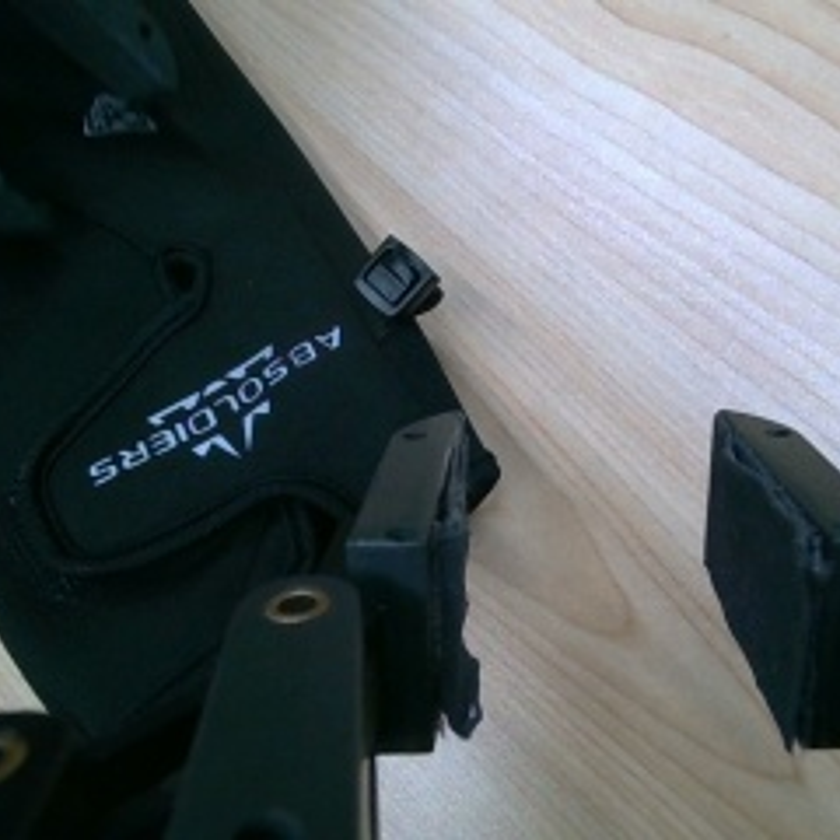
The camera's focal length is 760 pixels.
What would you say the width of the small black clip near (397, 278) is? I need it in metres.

Roughly 0.015 metres.

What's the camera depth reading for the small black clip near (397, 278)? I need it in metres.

I'd say 0.148 metres.

